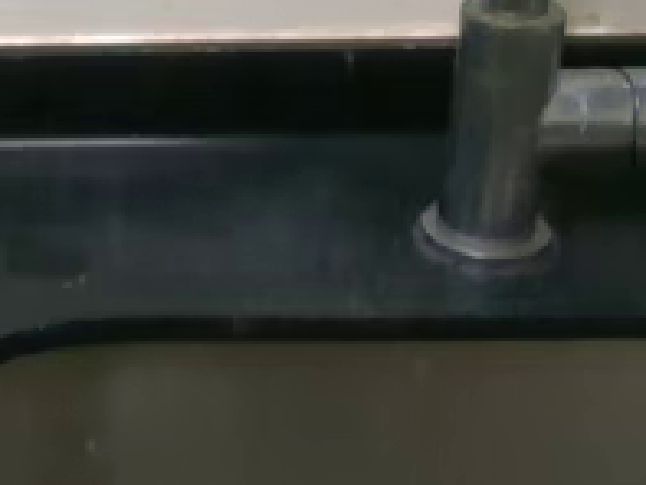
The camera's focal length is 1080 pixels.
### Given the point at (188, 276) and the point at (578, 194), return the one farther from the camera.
The point at (578, 194).

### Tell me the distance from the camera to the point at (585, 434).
About 16.4 inches.

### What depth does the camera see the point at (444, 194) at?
About 16.9 inches.

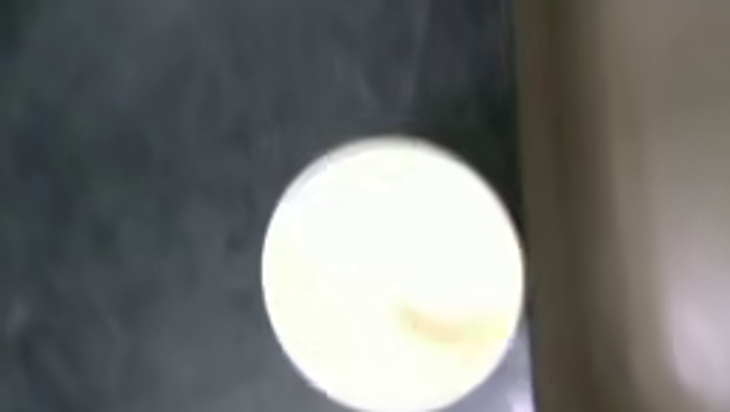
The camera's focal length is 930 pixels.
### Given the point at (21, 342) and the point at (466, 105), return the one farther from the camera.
The point at (21, 342).

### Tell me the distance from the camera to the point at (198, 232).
About 14.7 inches.

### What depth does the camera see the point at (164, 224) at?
About 14.9 inches.

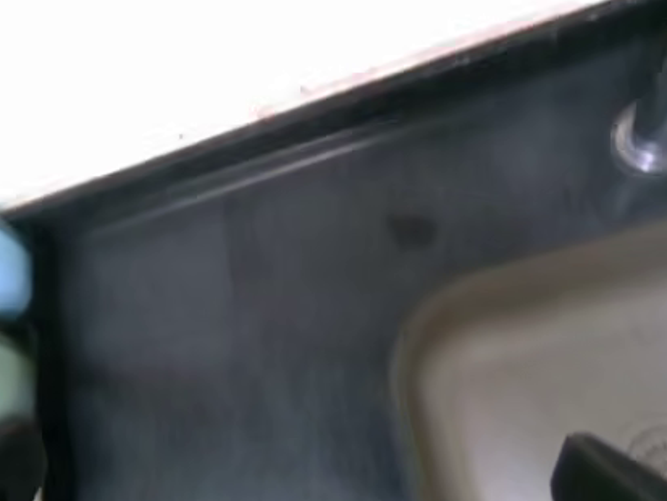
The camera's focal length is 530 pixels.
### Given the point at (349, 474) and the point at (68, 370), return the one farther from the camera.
The point at (68, 370).

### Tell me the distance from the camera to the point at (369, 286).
About 15.0 inches.

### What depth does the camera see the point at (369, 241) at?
About 15.4 inches.

